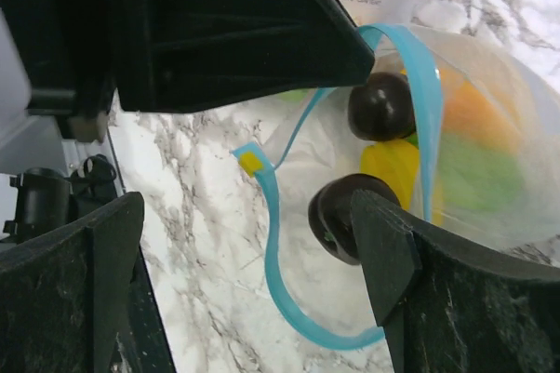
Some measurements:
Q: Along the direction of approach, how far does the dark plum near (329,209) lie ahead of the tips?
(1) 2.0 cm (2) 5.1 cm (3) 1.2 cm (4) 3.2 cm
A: (2)
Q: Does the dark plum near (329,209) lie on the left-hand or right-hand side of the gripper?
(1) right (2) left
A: (1)
